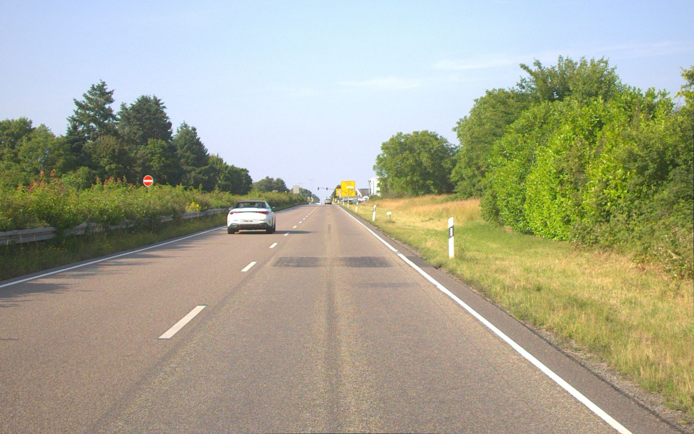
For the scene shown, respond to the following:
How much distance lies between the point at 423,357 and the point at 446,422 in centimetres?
337

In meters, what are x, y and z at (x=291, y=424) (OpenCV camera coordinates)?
(-0.36, 1.43, 8.40)

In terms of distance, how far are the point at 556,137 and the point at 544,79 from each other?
1051 centimetres

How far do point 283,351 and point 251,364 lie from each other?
1.13m

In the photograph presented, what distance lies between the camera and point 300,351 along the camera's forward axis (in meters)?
12.3

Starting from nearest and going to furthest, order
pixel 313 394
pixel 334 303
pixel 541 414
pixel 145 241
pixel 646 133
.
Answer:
pixel 541 414 < pixel 313 394 < pixel 334 303 < pixel 646 133 < pixel 145 241

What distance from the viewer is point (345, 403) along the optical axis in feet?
30.3

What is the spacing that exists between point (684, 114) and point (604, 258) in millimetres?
6246

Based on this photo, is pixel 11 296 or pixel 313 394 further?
pixel 11 296

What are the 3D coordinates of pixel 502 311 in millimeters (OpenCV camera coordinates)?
(2149, 1331, 16869)

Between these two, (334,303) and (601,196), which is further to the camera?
(601,196)

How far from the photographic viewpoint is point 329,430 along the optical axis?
816 cm

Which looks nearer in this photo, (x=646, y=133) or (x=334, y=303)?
(x=334, y=303)

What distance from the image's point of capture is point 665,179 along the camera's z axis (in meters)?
30.4

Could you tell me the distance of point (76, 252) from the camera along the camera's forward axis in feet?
91.8

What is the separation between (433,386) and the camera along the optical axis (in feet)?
32.8

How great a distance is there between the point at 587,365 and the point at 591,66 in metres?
43.0

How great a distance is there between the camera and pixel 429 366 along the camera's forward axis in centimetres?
1127

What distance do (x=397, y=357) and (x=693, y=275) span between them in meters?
9.81

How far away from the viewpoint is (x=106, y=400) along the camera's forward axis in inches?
360

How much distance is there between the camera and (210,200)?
63057 millimetres

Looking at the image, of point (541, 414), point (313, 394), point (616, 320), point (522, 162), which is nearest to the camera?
point (541, 414)

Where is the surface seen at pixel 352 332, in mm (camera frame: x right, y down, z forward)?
(95, 1350, 14064)
